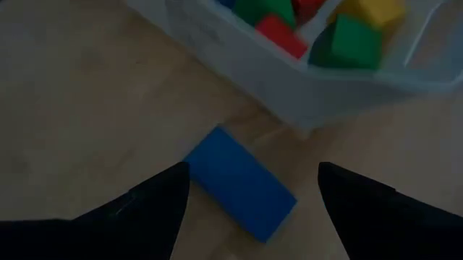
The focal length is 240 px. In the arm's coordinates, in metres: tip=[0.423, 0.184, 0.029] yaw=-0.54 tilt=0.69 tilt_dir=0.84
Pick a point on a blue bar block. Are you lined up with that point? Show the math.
Blue bar block: at (239, 183)
Spot straight below the gripper: (246, 176)
Gap right in the picture ~ -0.004 m
Gap up in the picture ~ -0.003 m
Picture right, in the arm's axes = (cos(yaw), sin(yaw)) = (cos(-0.54), sin(-0.54)) = (0.858, -0.514)
Picture up, in the arm's axes = (-sin(yaw), cos(yaw)) = (0.514, 0.858)
Move = gap right * picture right + gap up * picture up = -0.004 * (0.858, -0.514) + (-0.003) * (0.514, 0.858) = (-0.005, -0.001) m
New position = tip + move = (0.423, 0.184) + (-0.005, -0.001) = (0.418, 0.183) m
Distance to move = sqrt((-0.005)**2 + (-0.001)**2) = 0.005 m
Lined up (within 0.02 m)? 0.005 < 0.02, so yes
